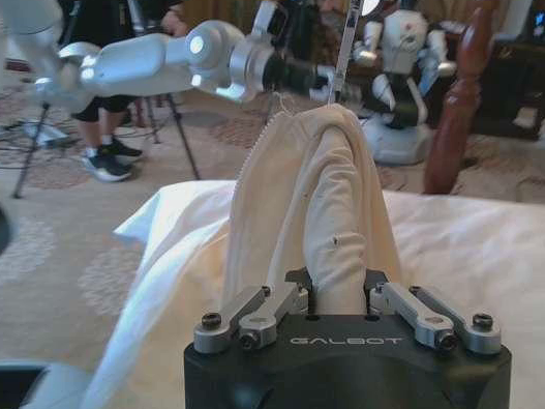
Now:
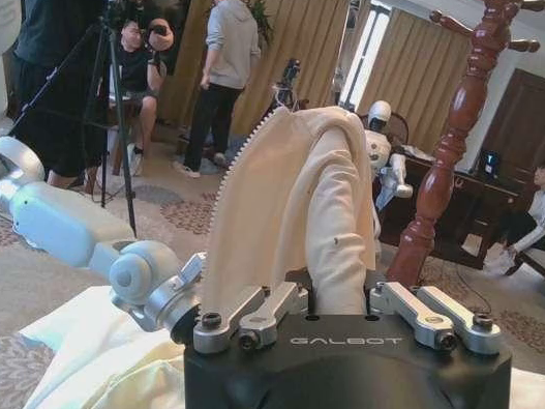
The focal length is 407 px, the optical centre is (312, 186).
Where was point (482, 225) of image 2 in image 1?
[536, 96]
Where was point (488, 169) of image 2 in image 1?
[538, 31]
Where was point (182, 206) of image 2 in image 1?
[228, 125]
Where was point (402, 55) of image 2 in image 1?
out of view
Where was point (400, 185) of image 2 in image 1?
[442, 64]
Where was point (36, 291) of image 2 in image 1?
[118, 215]
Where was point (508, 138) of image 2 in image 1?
out of view
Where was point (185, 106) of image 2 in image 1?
hidden
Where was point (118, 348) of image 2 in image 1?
[197, 229]
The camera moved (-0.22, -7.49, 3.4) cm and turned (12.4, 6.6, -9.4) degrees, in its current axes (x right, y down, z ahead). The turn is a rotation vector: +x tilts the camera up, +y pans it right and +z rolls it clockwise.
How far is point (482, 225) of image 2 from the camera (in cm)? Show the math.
Match in image 1: (536, 96)
Lens distortion: small
Without the rotation = (536, 96) rotated by (-12.4, -6.6, 9.4) degrees = (479, 219)
Shift in y = 219 - 225 = -6 px, too small to triangulate
Depth ~ 399.4 cm
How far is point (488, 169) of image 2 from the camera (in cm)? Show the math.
Match in image 1: (538, 31)
Lens distortion: small
Without the rotation = (538, 31) rotated by (-12.4, -6.6, 9.4) degrees = (485, 162)
Shift in y = 162 - 169 = -7 px, too small to triangulate
Depth ~ 365.4 cm
